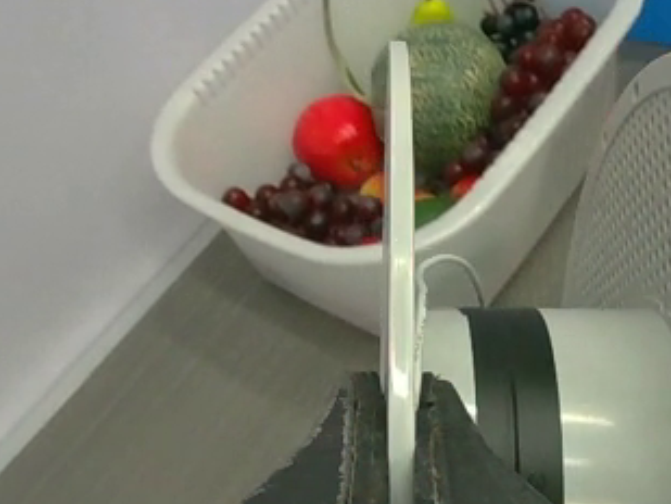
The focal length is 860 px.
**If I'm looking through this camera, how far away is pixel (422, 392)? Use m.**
0.129 meters

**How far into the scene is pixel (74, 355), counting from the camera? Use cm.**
74.7 centimeters

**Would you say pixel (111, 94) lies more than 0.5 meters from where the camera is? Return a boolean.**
true

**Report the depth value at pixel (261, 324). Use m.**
0.700 meters

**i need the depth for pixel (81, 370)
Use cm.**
73.3 centimeters

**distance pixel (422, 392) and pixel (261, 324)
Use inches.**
22.7 inches

